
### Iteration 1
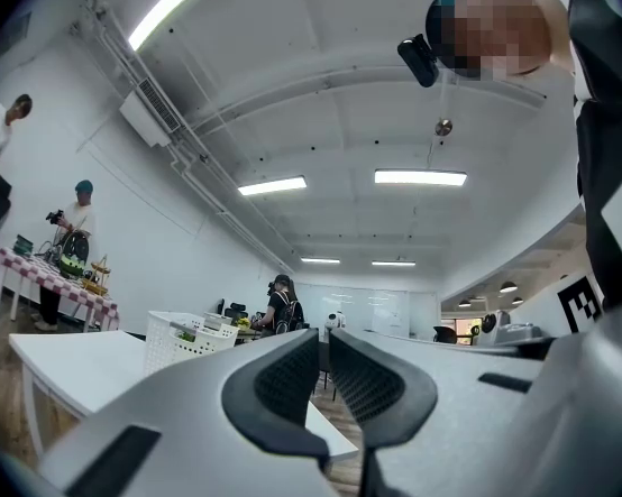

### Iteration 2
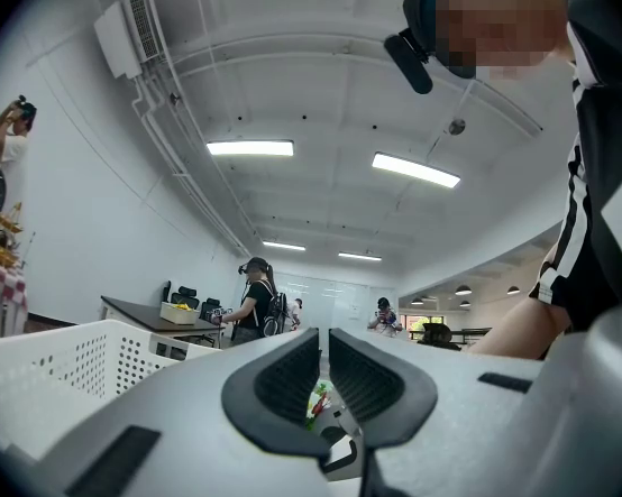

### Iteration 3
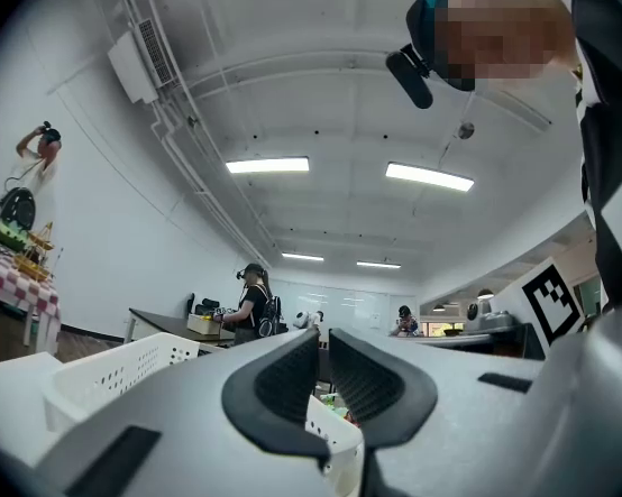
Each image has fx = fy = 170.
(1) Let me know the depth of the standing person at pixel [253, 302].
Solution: ~1.51 m
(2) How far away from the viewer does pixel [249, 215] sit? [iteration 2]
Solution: ~5.04 m
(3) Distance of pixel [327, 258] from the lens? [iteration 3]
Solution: ~5.68 m
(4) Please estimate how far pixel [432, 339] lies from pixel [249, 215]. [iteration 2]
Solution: ~5.19 m
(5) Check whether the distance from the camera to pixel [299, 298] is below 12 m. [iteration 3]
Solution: Yes
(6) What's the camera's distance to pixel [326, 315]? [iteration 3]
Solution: ~4.91 m
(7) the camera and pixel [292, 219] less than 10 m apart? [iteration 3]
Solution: Yes
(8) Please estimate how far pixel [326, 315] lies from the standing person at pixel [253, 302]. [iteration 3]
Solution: ~3.86 m
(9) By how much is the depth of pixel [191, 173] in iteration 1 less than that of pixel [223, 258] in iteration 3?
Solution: 1.71 m
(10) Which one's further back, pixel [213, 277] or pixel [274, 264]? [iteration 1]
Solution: Pixel [274, 264]
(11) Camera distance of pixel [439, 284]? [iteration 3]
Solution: ~3.87 m
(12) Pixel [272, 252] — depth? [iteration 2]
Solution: ~5.60 m
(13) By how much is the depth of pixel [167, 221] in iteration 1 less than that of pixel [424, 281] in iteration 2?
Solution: 1.33 m
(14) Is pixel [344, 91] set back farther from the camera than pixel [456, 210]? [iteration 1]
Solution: No
